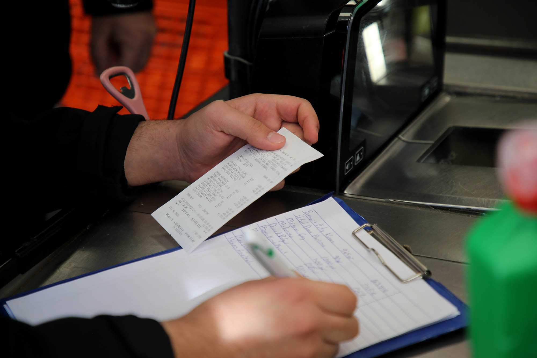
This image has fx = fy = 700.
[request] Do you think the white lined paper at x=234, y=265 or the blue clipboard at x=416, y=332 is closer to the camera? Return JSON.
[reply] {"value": "blue clipboard"}
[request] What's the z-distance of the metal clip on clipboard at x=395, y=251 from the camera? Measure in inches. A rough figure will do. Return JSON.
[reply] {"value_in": 20}
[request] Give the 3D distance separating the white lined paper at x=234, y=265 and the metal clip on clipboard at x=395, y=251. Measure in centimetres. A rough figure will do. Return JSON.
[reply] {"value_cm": 12}
